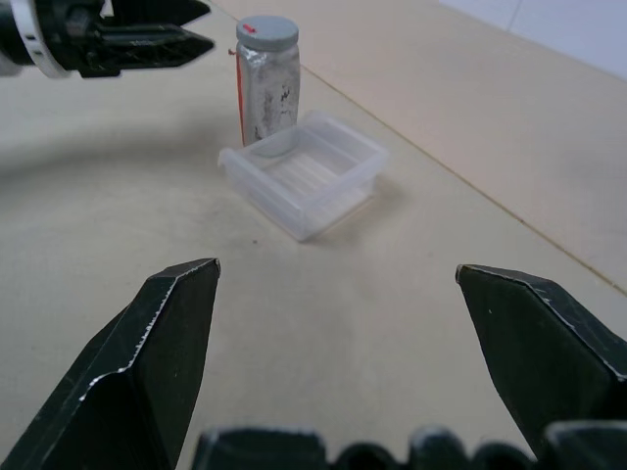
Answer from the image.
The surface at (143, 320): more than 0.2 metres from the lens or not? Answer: no
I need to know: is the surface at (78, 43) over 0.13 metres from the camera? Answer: yes
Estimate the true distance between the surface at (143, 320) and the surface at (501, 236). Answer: 0.293 metres
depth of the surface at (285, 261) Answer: 0.270 metres
